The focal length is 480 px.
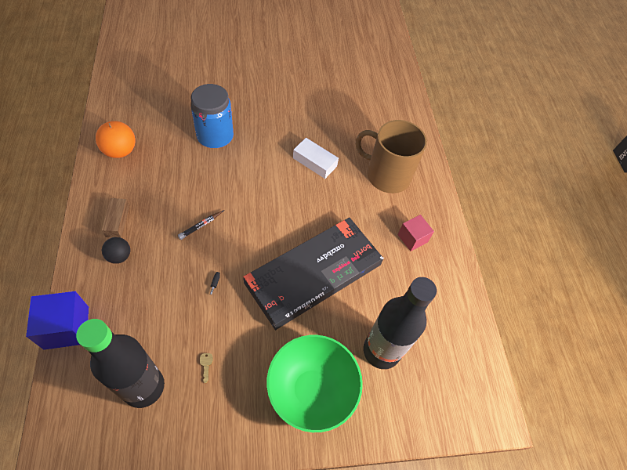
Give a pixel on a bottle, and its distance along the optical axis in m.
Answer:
(399, 325), 0.596 m

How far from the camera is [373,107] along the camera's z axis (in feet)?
3.308

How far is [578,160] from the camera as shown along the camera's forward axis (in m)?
2.002

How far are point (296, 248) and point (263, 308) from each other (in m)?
0.115

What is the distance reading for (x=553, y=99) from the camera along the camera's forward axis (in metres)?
2.184

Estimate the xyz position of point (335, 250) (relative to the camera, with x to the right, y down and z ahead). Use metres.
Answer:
(0.036, 0.025, 0.795)

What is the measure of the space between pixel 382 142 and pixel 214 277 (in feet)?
1.292

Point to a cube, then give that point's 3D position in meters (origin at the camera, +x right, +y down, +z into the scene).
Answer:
(415, 233), at (0.173, -0.003, 0.811)

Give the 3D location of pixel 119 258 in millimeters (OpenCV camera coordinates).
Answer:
(-305, 36, 755)

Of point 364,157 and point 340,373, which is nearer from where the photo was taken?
point 340,373

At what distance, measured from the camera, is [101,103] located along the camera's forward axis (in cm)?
95.4

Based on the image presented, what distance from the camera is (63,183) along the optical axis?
1.741 m

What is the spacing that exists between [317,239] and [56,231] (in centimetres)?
122.0

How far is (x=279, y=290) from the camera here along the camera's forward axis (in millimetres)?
751

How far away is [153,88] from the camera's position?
3.231 ft

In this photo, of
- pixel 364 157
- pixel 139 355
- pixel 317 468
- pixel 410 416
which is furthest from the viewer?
pixel 364 157

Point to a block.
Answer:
(115, 218)

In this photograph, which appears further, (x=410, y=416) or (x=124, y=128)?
(x=124, y=128)

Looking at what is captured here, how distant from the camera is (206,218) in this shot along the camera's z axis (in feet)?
2.713

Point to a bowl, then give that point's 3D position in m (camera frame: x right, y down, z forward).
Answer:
(314, 383), at (0.002, 0.218, 0.705)

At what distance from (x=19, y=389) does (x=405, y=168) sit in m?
1.270
